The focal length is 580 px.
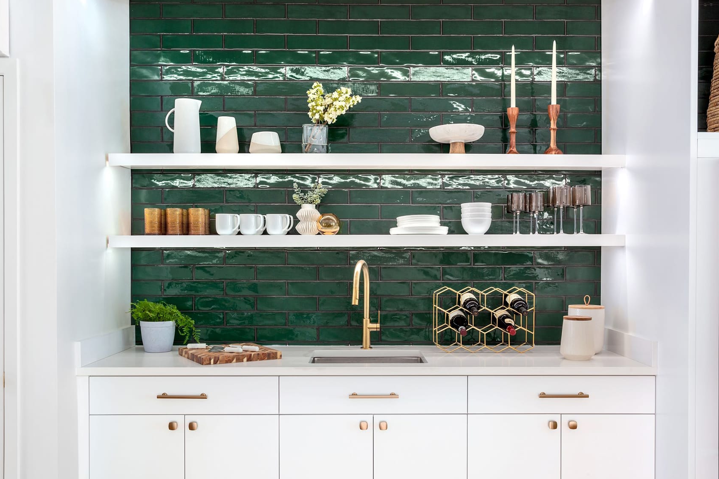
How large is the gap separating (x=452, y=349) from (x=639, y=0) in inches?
76.7

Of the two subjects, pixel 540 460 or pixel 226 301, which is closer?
pixel 540 460

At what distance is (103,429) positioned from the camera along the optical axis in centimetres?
258

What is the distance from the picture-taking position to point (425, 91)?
3203 millimetres

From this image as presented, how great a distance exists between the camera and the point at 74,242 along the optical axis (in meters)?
2.61

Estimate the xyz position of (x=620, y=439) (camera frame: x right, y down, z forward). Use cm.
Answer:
(116, 88, 252)

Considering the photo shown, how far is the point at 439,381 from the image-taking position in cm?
254

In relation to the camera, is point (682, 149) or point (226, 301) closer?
point (682, 149)

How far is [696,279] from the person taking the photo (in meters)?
2.26

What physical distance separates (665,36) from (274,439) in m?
2.46

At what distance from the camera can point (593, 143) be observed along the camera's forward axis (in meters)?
3.18

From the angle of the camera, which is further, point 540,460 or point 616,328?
point 616,328

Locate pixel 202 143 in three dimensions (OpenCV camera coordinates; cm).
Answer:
(-87, -53, 323)

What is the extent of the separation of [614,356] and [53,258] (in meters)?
2.62

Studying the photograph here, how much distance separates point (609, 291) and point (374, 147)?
149 centimetres

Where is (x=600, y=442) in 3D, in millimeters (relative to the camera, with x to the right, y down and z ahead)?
(1064, 898, 2521)

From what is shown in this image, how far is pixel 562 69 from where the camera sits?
319cm

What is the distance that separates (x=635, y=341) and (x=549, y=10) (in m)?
1.84

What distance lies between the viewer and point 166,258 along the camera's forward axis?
323 centimetres

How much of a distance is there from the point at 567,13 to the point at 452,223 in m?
1.33

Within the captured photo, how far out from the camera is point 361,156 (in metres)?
2.88
